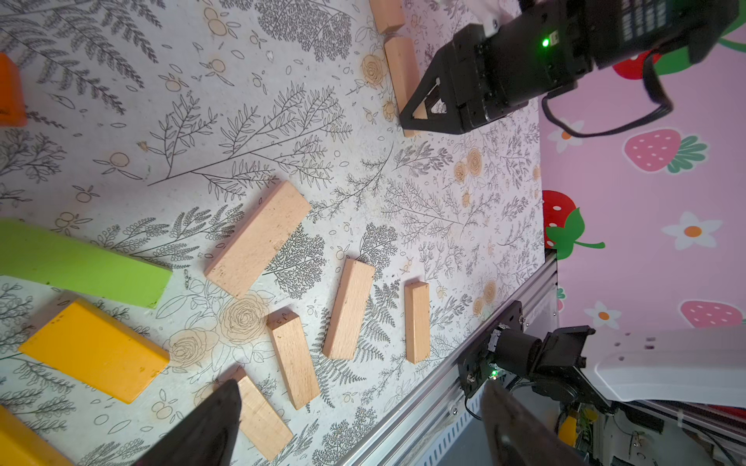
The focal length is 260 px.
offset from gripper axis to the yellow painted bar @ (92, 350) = left: 152 millimetres, down: 29 millimetres
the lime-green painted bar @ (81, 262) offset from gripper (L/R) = left: 155 millimetres
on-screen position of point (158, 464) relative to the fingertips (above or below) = below
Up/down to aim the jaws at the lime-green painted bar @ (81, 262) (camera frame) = up
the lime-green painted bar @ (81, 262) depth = 143 millimetres
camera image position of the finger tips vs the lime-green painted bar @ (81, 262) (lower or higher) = lower
